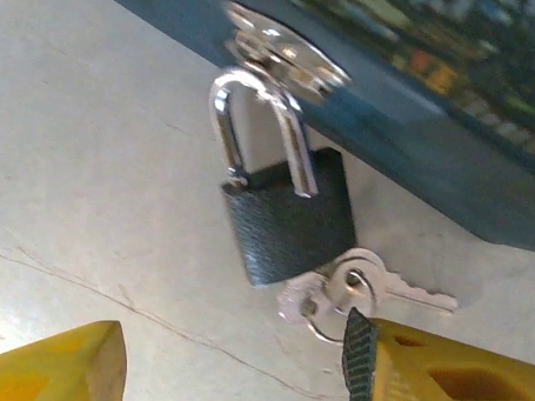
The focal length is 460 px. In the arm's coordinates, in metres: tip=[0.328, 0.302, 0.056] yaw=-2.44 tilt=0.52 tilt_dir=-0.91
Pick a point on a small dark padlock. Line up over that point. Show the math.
Small dark padlock: pixel (288, 224)
Where the gripper would land: (233, 301)
Offset right in the image ~ 0.014 m
Offset up in the image ~ 0.024 m
Image right, in the arm's axes = (cos(yaw), sin(yaw)) = (cos(-2.44), sin(-2.44)) = (-0.764, -0.645)
Image up, in the arm's axes = (-sin(yaw), cos(yaw)) = (0.645, -0.764)
Move = offset right * image right + offset up * image up = 0.014 * (-0.764, -0.645) + 0.024 * (0.645, -0.764) = (0.005, -0.027) m
Goal = tip + move = (0.328, 0.302) + (0.005, -0.027) = (0.333, 0.275) m
Length of the move = sqrt(0.005**2 + (-0.027)**2) = 0.027 m
Lined up before the move (within 0.02 m)? 0.027 >= 0.02, so no
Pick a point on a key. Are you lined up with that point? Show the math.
Key: pixel (412, 295)
Where the gripper would land: (233, 301)
Offset right in the image ~ 0.052 m
Offset up in the image ~ 0.001 m
Image right, in the arm's axes = (cos(yaw), sin(yaw)) = (cos(-2.44), sin(-2.44)) = (-0.764, -0.645)
Image up, in the arm's axes = (-sin(yaw), cos(yaw)) = (0.645, -0.764)
Move = offset right * image right + offset up * image up = 0.052 * (-0.764, -0.645) + 0.001 * (0.645, -0.764) = (-0.039, -0.034) m
Goal = tip + move = (0.328, 0.302) + (-0.039, -0.034) = (0.289, 0.268) m
Length of the move = sqrt((-0.039)**2 + (-0.034)**2) = 0.052 m
Lined up (within 0.02 m)? 0.052 >= 0.02, so no
